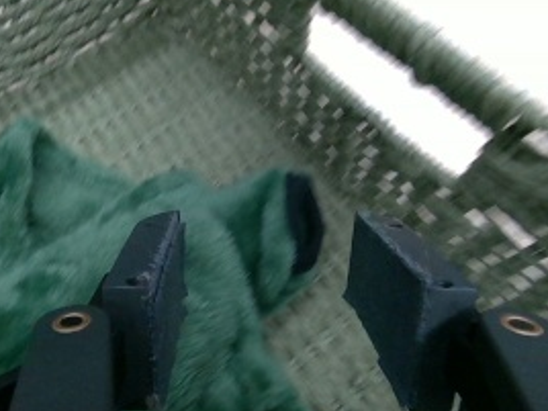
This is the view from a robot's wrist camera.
### Tell me the distance from the viewpoint to pixel (305,66). Measure in centimeters. Answer in a sentence.
From the lens, pixel (305,66) is about 19.7cm away.

### Where along the depth axis is the green cloth at (21,250), counting from the camera (centimeters)? Answer in a sentence.
The scene depth at the green cloth at (21,250) is 20.0cm.

### Pixel (107,84) and the green cloth at (21,250): distance (centimeters)? Answer in a sentence.
The distance of pixel (107,84) from the green cloth at (21,250) is about 12.2cm.

### Give the depth of pixel (305,35) relative to the camera. Measure in centimeters. Answer in a sentence.
The scene depth at pixel (305,35) is 18.2cm.

### Identify whichever of pixel (107,84) and pixel (393,23) lies farther from the camera. Answer in a sentence.
Comparing how far pixel (107,84) and pixel (393,23) are from the camera, the farther is pixel (107,84).

### what is distance of pixel (268,328) to the camera
Measure in centimeters. Answer in a sentence.
Looking through the camera, pixel (268,328) is about 20.7cm away.

### How far does pixel (277,322) sit from pixel (495,142) (centimeters)? Answer in a sentence.
The distance from pixel (495,142) to pixel (277,322) is 12.0cm.

### Quick one: how much further out is pixel (277,322) than pixel (495,142) (centimeters)? Answer in a sentence.
The distance from the camera to pixel (277,322) exceeds that to pixel (495,142) by 7.1cm.

